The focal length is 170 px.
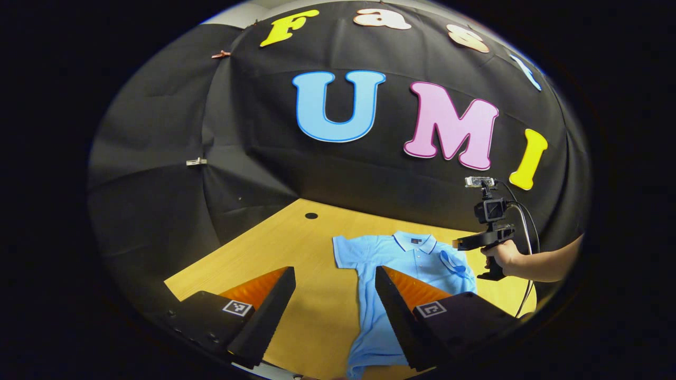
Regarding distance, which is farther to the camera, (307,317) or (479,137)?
(479,137)

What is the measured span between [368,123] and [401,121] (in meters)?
0.11

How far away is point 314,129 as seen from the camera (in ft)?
1.87

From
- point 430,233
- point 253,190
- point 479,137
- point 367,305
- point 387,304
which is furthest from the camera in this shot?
point 253,190

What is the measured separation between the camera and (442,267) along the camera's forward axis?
1.289 feet

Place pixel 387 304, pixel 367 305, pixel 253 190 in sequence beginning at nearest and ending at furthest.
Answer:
1. pixel 387 304
2. pixel 367 305
3. pixel 253 190

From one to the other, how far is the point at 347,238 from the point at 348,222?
0.365 ft

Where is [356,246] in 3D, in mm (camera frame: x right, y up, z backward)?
(46, -183, -502)

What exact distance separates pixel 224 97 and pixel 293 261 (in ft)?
2.66

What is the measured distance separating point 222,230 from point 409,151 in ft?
2.89

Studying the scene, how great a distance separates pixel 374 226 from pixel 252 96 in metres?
0.81

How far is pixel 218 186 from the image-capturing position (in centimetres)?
61.5

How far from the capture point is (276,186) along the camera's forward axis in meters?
0.74

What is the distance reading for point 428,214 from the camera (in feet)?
2.06

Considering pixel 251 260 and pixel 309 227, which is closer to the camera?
pixel 251 260

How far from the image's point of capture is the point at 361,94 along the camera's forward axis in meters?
0.47

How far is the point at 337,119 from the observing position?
0.53 metres

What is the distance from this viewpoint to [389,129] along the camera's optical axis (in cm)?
51.1

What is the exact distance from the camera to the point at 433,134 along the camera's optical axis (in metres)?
0.47

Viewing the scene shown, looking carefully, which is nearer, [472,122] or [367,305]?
[367,305]

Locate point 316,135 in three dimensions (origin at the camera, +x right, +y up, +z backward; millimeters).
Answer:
(-92, 238, -580)

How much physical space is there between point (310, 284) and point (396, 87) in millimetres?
682

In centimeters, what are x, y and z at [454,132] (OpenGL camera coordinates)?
(37.6, 23.3, -44.2)
